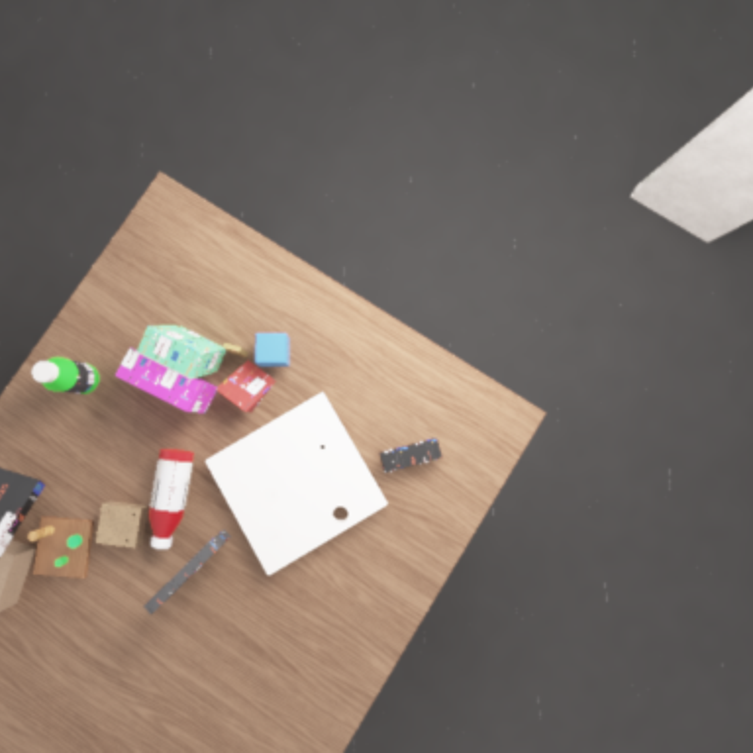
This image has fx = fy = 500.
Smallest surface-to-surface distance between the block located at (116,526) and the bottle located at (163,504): 1.4 cm
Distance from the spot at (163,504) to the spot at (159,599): 13.3 cm
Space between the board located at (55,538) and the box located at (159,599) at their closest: 12.9 cm
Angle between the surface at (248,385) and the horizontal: 37 deg
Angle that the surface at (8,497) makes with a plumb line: 62 deg
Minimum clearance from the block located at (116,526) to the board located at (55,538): 2.0 cm
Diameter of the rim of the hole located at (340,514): 2.8 cm
